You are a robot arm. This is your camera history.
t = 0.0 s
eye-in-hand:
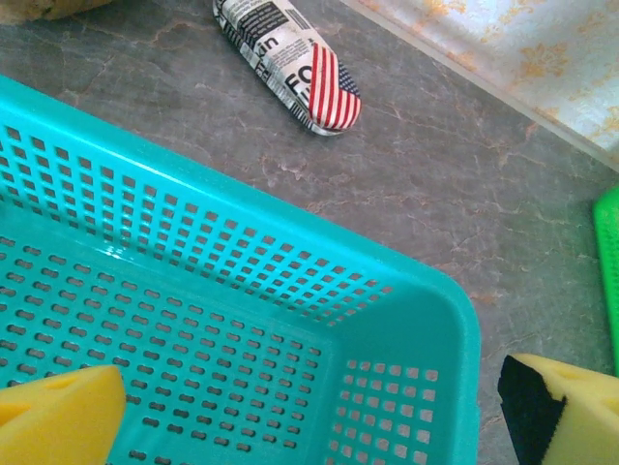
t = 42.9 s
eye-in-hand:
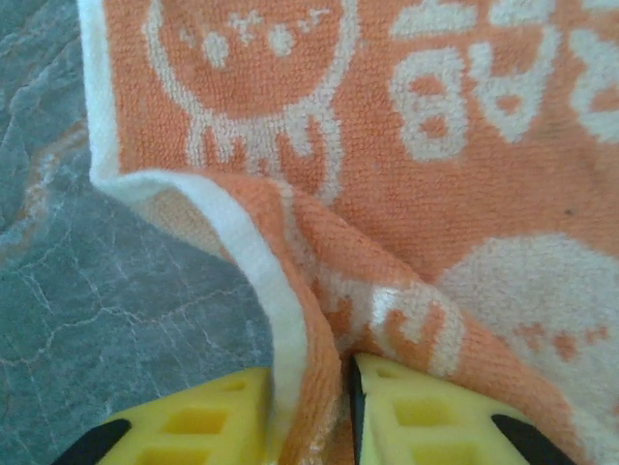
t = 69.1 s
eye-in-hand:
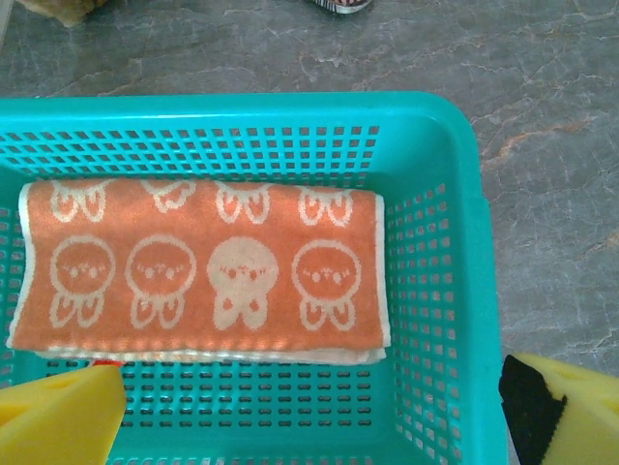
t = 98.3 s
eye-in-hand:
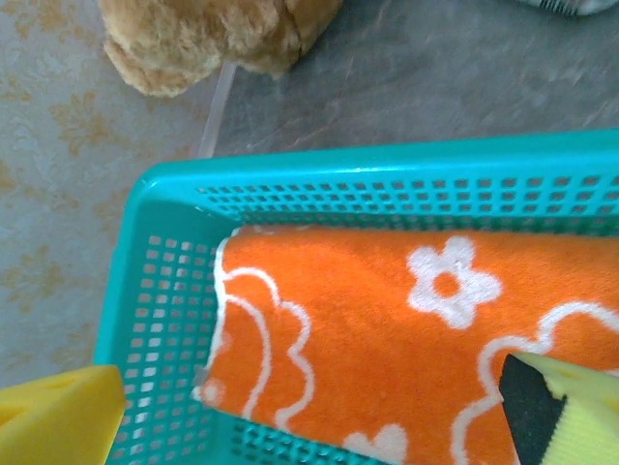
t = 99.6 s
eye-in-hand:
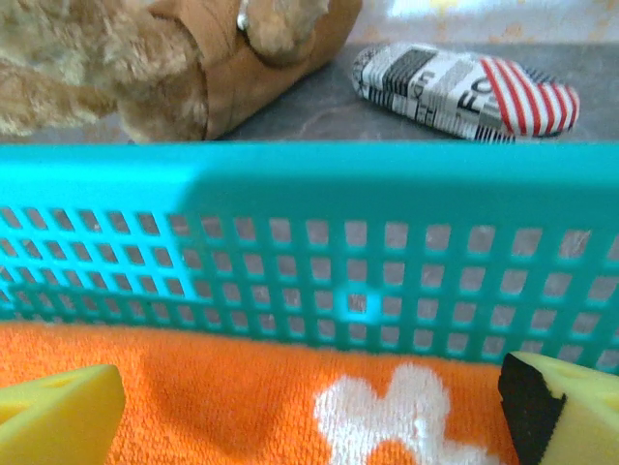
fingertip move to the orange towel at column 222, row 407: Left by 2.4 centimetres, down by 1.7 centimetres and forward by 0.4 centimetres.
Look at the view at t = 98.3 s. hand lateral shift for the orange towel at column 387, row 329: Right by 4.6 centimetres.
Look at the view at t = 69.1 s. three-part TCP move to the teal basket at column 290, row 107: Left by 1.2 centimetres, up by 4.2 centimetres and forward by 15.6 centimetres.
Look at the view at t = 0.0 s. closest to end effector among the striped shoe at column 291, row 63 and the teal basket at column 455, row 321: The teal basket.
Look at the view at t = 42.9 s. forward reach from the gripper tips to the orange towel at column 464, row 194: 1.4 centimetres.
